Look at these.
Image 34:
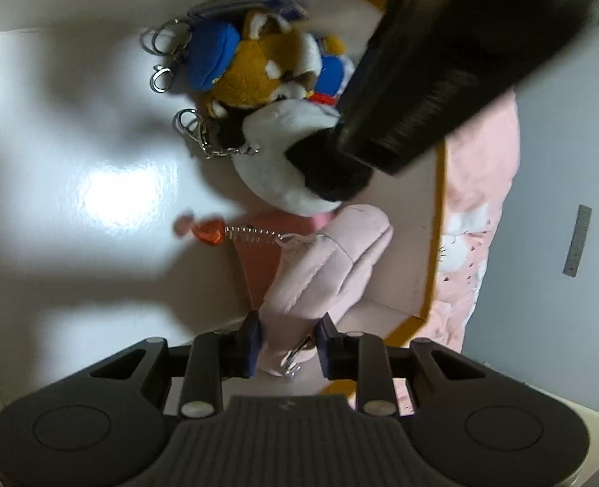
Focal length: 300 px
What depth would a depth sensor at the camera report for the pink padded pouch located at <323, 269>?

14.5 cm

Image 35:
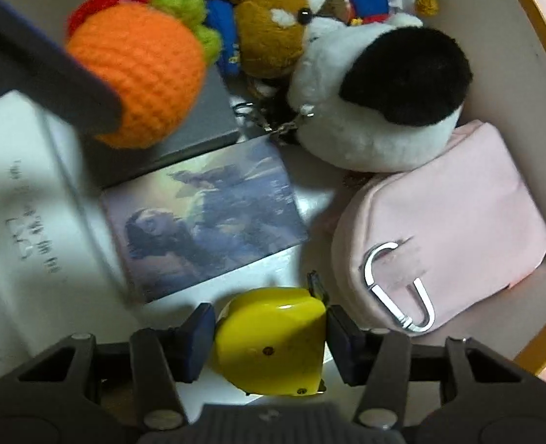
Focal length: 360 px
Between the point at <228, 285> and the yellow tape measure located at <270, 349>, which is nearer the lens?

the yellow tape measure located at <270, 349>

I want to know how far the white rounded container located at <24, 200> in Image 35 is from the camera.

14.5 cm

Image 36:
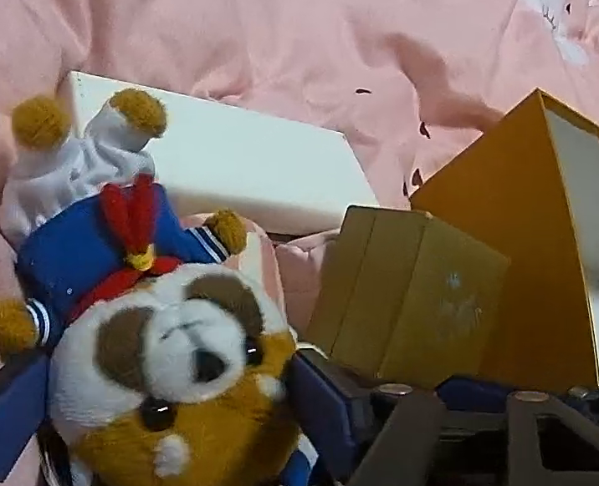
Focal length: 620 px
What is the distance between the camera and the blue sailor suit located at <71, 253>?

14.8 cm

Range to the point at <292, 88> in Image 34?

16.0 cm

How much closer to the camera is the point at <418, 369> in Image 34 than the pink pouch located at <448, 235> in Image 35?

6.5 cm

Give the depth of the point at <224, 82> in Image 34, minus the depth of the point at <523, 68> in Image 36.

-33.2 cm

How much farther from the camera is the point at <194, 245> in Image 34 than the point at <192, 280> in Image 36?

5.2 cm

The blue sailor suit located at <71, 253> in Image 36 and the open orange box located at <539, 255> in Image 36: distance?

20.0 cm

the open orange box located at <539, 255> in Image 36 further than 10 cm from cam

yes

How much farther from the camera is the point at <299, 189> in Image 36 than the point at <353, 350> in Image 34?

18.2 cm

